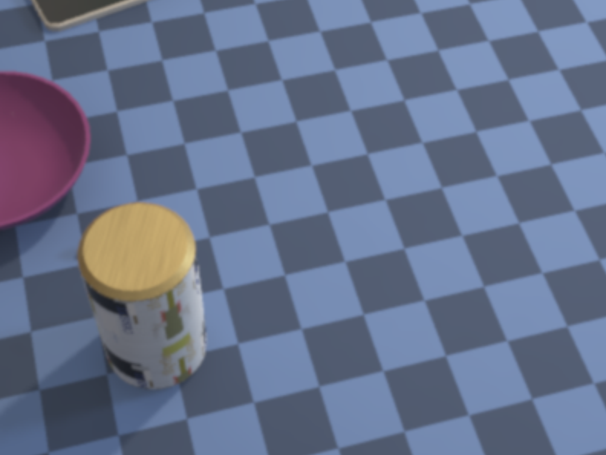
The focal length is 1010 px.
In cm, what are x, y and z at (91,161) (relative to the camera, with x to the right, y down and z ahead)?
(-15.8, -4.9, 75.1)

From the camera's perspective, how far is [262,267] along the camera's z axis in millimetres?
703

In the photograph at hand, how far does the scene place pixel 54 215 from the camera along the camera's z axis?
0.724 meters

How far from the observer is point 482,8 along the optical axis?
2.790 feet

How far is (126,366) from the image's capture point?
625 millimetres

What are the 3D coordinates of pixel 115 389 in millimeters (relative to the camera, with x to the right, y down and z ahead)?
(-121, 105, 648)

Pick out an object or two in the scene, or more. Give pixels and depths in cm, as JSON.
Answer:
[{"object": "can", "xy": [144, 293], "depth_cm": 55.0}]

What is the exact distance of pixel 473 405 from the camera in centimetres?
64.8

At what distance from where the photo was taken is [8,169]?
29.16 inches

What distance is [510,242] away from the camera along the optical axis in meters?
0.719

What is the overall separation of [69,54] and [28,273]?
0.205m

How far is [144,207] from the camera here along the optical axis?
1.904 ft
